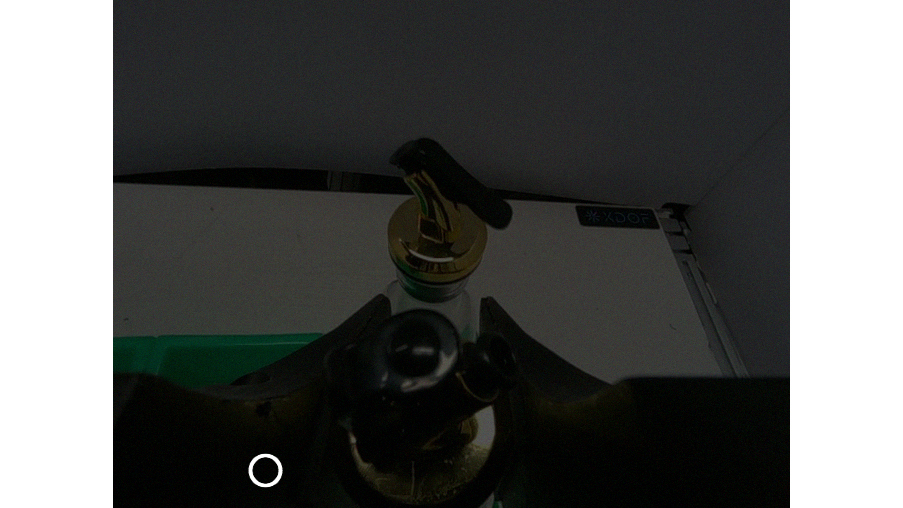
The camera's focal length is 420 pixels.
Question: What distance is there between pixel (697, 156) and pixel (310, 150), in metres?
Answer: 0.465m

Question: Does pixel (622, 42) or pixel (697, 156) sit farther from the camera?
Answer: pixel (697, 156)

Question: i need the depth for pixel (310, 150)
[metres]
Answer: 0.494m

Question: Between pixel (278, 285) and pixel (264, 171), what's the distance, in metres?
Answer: 0.180m

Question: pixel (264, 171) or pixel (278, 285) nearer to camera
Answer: pixel (278, 285)

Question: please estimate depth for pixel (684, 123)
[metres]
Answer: 0.457m

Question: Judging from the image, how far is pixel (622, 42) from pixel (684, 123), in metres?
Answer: 0.134m

